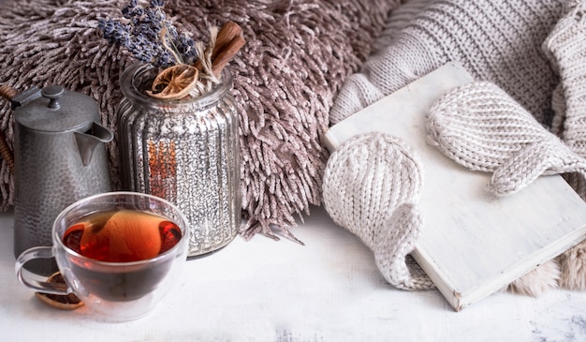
[request] How long is it, the silver mercury glass jar located at (183, 154)? Tell me briefly.
[reply] End to end, the silver mercury glass jar located at (183, 154) spans about 6.4 inches.
[request] How long is the metal teapot located at (54, 160) please? Tell me briefly.
[reply] Measured end to end, the metal teapot located at (54, 160) is approximately 5.5 inches.
[request] Say the depth of the knitted mitten located at (379, 201). Tell me briefly.
[reply] The knitted mitten located at (379, 201) sits 38.8 inches from the camera.
[request] 8 inches wide hole, the glass cup of tea located at (114, 252) pass or not
[reply] Yes.
